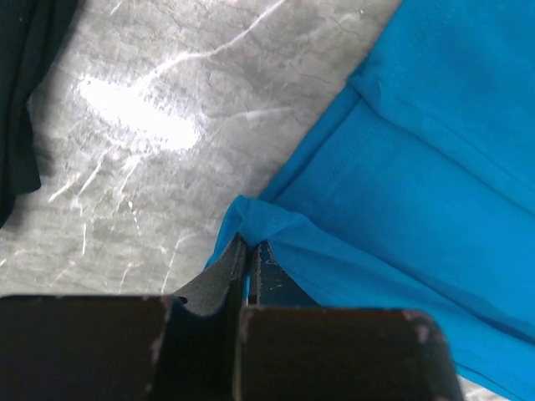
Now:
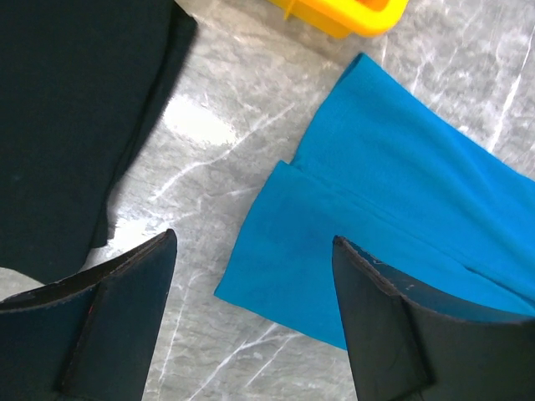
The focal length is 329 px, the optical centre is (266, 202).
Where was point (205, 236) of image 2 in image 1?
[199, 181]
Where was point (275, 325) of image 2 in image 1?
hidden
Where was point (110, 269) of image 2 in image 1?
on the gripper
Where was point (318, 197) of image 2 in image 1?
[395, 133]
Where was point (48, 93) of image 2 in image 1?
out of view
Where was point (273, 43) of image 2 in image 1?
out of view
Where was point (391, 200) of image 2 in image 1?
[519, 149]
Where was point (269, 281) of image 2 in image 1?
[295, 255]
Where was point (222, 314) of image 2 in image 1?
hidden
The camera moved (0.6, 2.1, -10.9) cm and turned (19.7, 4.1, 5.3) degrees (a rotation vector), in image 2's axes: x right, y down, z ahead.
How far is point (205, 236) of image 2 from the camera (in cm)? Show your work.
Same point in image 1: (199, 181)
Lens distortion: small
Without the rotation = (199, 181) rotated by (-19.7, -4.1, -5.3) degrees = (174, 305)
Shift in y = 305 − 236 = 69 px
Pixels from centre = 305 − 202 = 103 px
Depth = (focal length × move down − pixels from centre × move ahead) ÷ shift = (329 × 2.1 − 103 × (-10.9)) ÷ 69 = (690.9 − (-1122.7)) ÷ 69 = 1813.6 ÷ 69 = 26.3 cm
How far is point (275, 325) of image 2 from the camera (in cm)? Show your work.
Same point in image 1: hidden, so can't triangulate
Depth ≈ 27.9 cm
